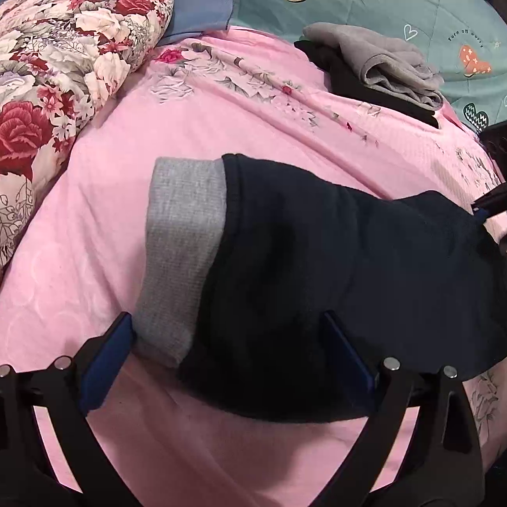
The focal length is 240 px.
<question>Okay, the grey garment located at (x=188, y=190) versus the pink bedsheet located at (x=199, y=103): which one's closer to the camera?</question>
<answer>The grey garment</answer>
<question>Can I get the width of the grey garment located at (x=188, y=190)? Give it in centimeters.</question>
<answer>3.0cm</answer>
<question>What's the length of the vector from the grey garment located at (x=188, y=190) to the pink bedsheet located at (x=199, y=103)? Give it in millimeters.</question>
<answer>178mm</answer>
